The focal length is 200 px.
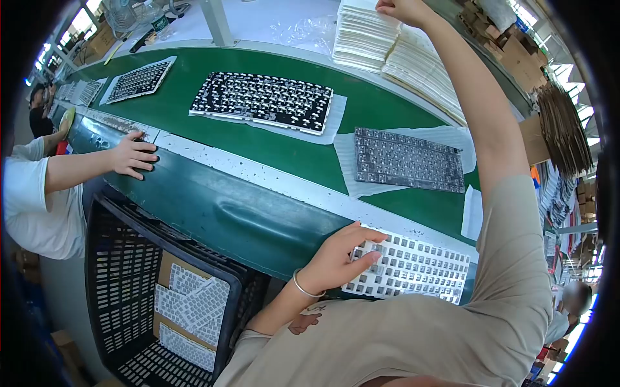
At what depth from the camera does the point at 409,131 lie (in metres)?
0.401

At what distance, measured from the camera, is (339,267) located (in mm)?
273

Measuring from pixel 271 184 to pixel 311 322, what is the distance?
0.247 meters

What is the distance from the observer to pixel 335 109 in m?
0.396

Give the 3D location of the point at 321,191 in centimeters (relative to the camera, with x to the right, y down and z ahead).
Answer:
(2.4, -0.9, 36.6)

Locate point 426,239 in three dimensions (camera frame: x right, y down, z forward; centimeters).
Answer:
(24.9, 9.0, 35.7)

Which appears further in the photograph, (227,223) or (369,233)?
(227,223)

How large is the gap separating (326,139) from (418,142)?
22.3cm

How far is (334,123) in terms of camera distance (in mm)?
388

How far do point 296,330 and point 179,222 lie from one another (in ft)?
1.002

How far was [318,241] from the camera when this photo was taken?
14.07 inches

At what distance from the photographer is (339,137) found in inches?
14.94

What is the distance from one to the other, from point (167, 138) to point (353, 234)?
452 millimetres

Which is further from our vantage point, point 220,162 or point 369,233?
point 220,162

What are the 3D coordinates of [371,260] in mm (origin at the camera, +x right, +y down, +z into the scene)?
(93, 95, 273)

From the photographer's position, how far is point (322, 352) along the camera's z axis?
0.179m

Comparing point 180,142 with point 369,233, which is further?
point 180,142

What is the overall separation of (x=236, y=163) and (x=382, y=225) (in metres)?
0.308

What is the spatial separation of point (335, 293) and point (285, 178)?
238 millimetres

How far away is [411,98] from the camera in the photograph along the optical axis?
0.410m

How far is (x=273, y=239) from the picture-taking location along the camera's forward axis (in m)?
0.354
